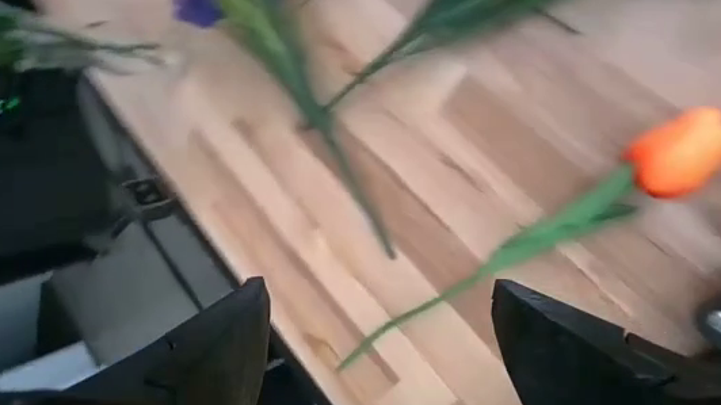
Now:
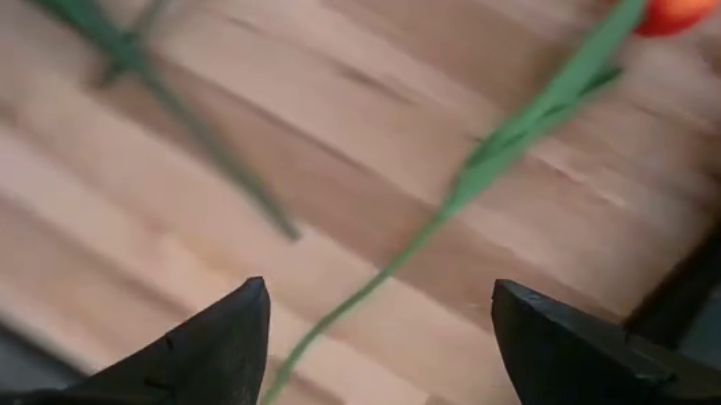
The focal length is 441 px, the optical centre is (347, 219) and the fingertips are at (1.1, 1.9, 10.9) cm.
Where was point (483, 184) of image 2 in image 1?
[519, 259]
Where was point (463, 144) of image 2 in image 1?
[512, 227]
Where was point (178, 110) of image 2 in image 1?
[340, 158]
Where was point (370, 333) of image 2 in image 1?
[424, 337]
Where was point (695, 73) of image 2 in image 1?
[699, 229]
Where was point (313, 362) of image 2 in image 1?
[385, 344]
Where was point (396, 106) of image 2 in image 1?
[473, 190]
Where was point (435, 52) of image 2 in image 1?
[508, 163]
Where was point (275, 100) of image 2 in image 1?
[399, 167]
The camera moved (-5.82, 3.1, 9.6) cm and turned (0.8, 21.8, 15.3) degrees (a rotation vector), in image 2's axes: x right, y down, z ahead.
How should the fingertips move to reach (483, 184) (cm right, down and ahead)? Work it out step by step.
Same point in image 1: (519, 259)
Lens distortion: small
With the camera's turn undone = (519, 259) rotated by (-0.8, -21.8, -15.3) degrees = (350, 240)
Shift in x = 350 - 483 = -133 px
Pixels from centre = 350 - 347 = 3 px
Depth = (focal length × move right - pixels from centre × move ahead) / shift = (441 × (-5.82) - 3 × 9.6) / (-133) = (-2566.62 - 28.8) / (-133) = -2595.42 / (-133) = 19.5 cm
Right of the camera = (x - centre x) × depth / focal length = (483 - 347) × 19.5 / 441 = 6.0 cm
Down from the camera = (y - centre y) × depth / focal length = (184 - 219) × 19.5 / 441 = -1.5 cm
Offset = (right, down, depth) - fingertips = (6.0, -1.5, 19.5) - (1.1, 1.9, 10.9) = (4.9, -3.4, 8.6) cm
Between the fingers? no
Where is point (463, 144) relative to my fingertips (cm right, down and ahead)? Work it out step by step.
Same point in image 1: (512, 227)
Lens distortion: small
With the camera's turn undone = (512, 227) rotated by (-0.8, -21.8, -15.3) degrees = (336, 213)
Shift in x = 336 - 463 = -127 px
Pixels from centre = 336 - 347 = -11 px
Depth = (focal length × move right - pixels from centre × move ahead) / shift = (441 × (-5.82) - (-11) × 9.6) / (-127) = (-2566.62 - (-105.6)) / (-127) = -2461.02 / (-127) = 19.4 cm
Right of the camera = (x - centre x) × depth / focal length = (463 - 347) × 19.4 / 441 = 5.1 cm
Down from the camera = (y - centre y) × depth / focal length = (144 - 219) × 19.4 / 441 = -3.3 cm
Offset = (right, down, depth) - fingertips = (5.1, -3.3, 19.4) - (1.1, 1.9, 10.9) = (4.0, -5.2, 8.5) cm
Between the fingers? no
